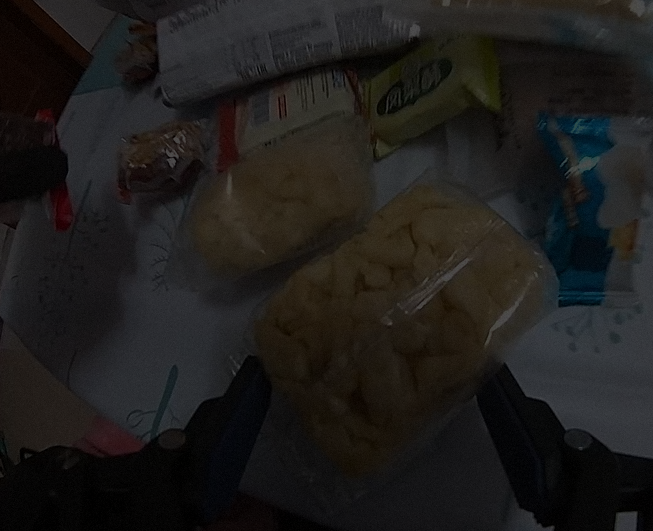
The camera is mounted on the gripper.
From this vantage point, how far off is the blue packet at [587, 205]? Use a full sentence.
Along the camera's viewing axis, the blue packet at [587, 205] is 9.3 centimetres out.
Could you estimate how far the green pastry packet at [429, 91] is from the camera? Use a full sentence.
The range from the camera to the green pastry packet at [429, 91] is 12.1 centimetres.
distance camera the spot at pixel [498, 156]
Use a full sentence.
The range from the camera to the spot at pixel [498, 156] is 12.0 centimetres.
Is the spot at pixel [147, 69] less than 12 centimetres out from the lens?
no
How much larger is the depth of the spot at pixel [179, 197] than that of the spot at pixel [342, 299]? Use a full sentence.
Taking the spot at pixel [342, 299] as the reference, the spot at pixel [179, 197] is farther away by 8.2 centimetres.
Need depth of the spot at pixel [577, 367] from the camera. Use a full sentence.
Looking through the camera, the spot at pixel [577, 367] is about 10.2 centimetres away.
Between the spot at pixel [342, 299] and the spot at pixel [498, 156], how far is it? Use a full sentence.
The vector from the spot at pixel [498, 156] to the spot at pixel [342, 299] has a length of 7.7 centimetres.
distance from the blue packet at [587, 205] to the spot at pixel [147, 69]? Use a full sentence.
The spot at pixel [147, 69] lies at a distance from the blue packet at [587, 205] of about 23.1 centimetres.
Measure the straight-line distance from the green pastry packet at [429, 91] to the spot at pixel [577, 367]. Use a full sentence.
A string stretched from the green pastry packet at [429, 91] to the spot at pixel [577, 367] would measure 10.6 centimetres.
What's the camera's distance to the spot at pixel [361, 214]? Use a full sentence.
The camera is separated from the spot at pixel [361, 214] by 11.6 centimetres.
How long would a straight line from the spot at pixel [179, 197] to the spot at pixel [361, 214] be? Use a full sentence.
The distance of the spot at pixel [179, 197] from the spot at pixel [361, 214] is about 10.1 centimetres.
